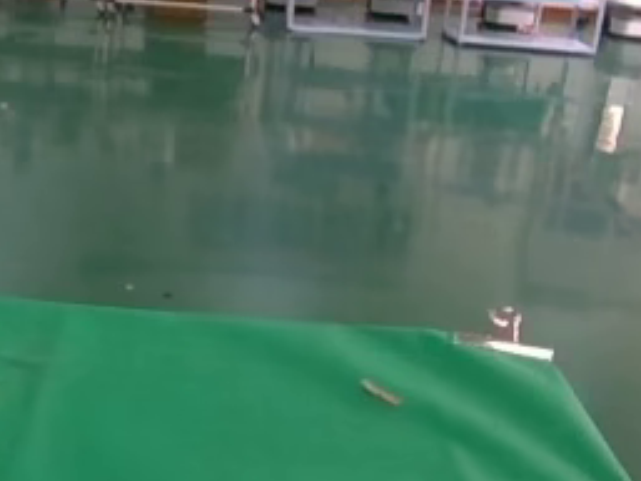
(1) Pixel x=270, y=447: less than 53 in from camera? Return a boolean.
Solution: True
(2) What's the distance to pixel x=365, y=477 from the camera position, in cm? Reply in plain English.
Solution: Pixel x=365, y=477 sits 60.6 cm from the camera.
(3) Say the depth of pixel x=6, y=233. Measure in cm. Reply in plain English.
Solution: In this image, the depth of pixel x=6, y=233 is roughly 263.4 cm.
